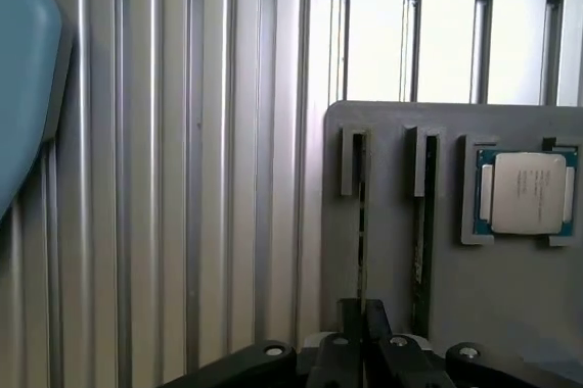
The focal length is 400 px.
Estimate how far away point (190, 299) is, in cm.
23.1
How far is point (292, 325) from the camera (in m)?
0.231
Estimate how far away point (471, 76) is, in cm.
22.4
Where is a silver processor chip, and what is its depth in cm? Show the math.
Position in the image: (528, 200)
Edge pixels: (526, 234), (530, 153)
Apparent size = √((530 − 526)² + (234 − 153)²) = 81 px
Actual size ≈ 4.2 cm
Depth = focal length × actual size / apparent size = 400 × 4.2 / 81 = 20.7 cm
